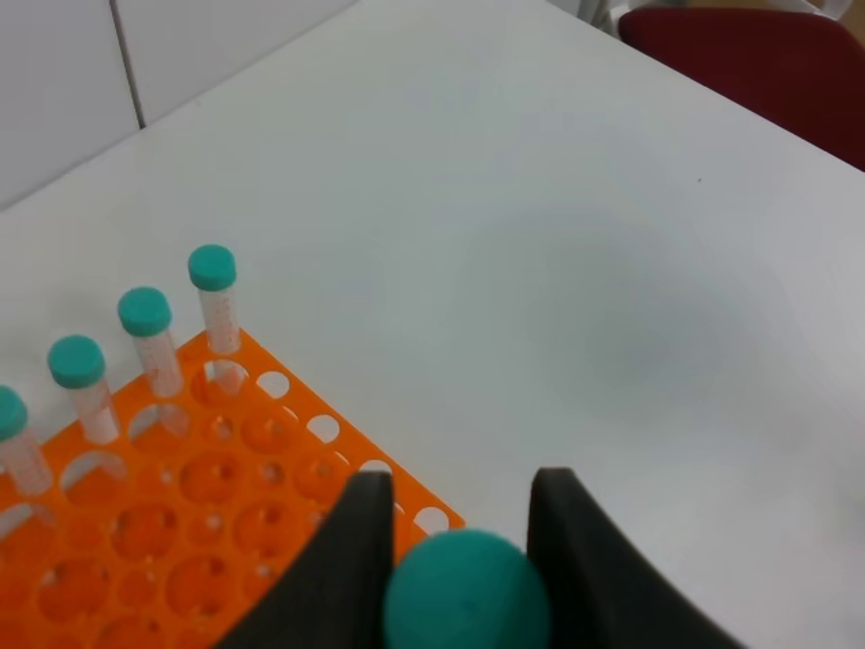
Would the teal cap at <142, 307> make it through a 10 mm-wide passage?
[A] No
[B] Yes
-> [A] No
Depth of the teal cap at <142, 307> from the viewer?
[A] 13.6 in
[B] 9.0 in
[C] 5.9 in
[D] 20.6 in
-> [A] 13.6 in
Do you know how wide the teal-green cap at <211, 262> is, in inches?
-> 0.8 in
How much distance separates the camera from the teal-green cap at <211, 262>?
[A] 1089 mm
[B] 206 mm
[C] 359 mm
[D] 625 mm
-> [C] 359 mm
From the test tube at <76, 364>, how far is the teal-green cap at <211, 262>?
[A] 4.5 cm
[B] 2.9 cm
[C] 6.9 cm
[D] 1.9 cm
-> [C] 6.9 cm
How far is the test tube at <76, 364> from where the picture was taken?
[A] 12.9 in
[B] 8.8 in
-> [A] 12.9 in
